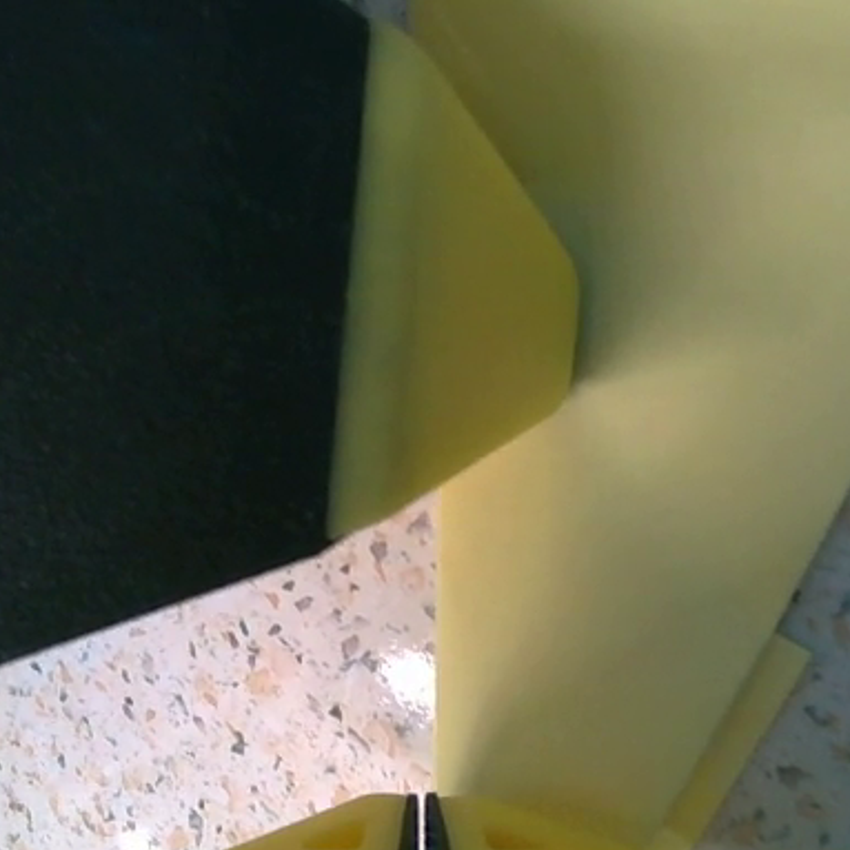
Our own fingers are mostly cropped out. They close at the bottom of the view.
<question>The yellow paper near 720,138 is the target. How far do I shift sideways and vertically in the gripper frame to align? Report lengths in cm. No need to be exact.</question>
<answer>3 centimetres to the right / 7 centimetres up</answer>
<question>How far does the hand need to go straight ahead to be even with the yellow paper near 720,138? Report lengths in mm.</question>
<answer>22 millimetres</answer>
